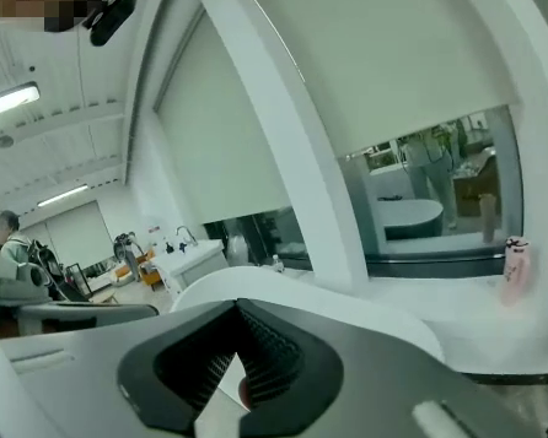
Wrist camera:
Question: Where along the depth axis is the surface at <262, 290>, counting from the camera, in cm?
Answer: Depth: 119.6 cm.

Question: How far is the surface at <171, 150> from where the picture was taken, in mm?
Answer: 1889 mm or so.

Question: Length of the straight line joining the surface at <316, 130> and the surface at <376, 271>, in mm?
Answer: Best guess: 852 mm.

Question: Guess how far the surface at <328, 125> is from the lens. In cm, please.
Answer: It's about 78.8 cm away.

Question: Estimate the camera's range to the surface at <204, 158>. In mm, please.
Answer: I'd say 1495 mm.

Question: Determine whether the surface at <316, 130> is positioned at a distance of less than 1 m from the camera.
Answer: Yes

